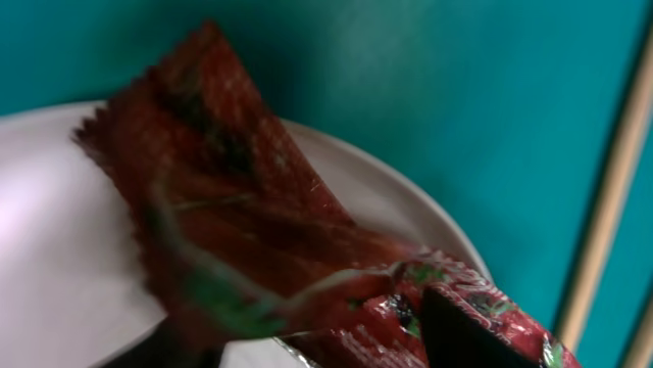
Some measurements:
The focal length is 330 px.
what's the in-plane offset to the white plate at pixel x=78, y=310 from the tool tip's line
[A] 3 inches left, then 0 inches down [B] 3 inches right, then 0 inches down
A

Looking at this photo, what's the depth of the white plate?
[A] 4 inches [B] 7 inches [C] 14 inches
A

